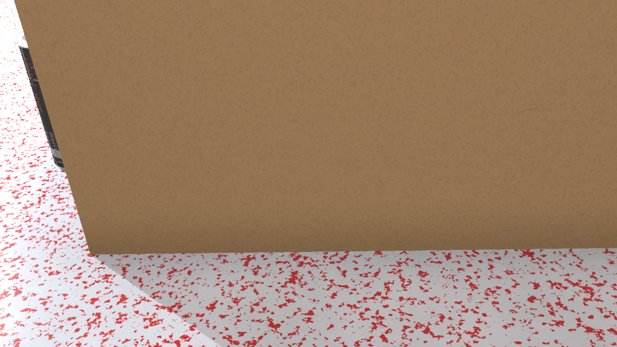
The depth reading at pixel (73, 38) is 34.8 cm.
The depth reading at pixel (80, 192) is 39.9 cm.
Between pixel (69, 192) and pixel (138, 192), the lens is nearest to pixel (138, 192).
